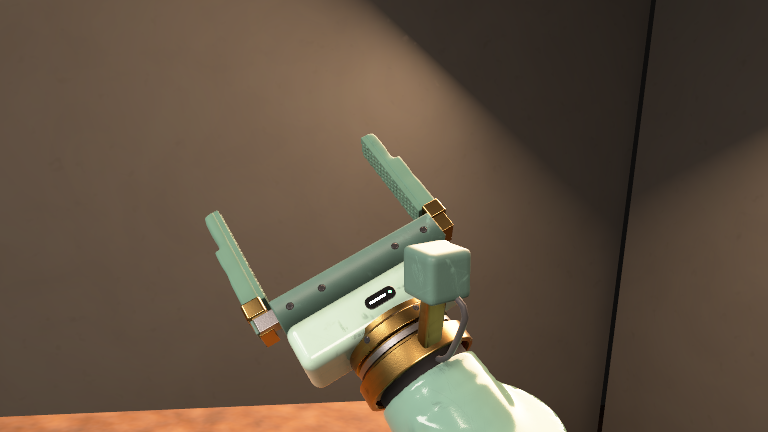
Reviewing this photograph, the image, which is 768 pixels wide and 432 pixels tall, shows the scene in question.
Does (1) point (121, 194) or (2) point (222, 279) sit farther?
(2) point (222, 279)

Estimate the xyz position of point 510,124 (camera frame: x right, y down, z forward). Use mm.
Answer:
(614, -444, 2645)

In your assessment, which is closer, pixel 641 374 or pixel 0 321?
pixel 0 321

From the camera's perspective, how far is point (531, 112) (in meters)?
2.673

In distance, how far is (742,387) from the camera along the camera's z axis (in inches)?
81.05

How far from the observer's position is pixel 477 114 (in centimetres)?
258.6

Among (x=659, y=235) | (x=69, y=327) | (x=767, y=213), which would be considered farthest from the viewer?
(x=659, y=235)

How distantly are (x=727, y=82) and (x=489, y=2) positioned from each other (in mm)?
1064

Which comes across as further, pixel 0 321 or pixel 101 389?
pixel 101 389

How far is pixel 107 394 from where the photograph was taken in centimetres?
221.3

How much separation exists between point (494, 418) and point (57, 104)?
226.5cm

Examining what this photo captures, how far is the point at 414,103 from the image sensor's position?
2486 mm

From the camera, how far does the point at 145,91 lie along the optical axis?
7.034 feet

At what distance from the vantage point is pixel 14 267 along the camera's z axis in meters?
2.068

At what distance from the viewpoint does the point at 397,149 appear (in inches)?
97.76

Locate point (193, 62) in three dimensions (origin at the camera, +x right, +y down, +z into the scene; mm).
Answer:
(-765, -616, 2186)

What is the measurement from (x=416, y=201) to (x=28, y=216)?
218.8cm

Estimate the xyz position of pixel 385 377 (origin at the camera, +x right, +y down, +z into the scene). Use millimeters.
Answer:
(1, 84, 283)

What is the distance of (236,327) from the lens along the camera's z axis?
2.344m

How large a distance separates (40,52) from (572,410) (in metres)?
2.968

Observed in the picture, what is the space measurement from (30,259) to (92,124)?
0.567m

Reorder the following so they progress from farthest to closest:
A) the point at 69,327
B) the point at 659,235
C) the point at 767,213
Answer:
the point at 659,235, the point at 69,327, the point at 767,213

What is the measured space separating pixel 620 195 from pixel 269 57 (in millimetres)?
1917
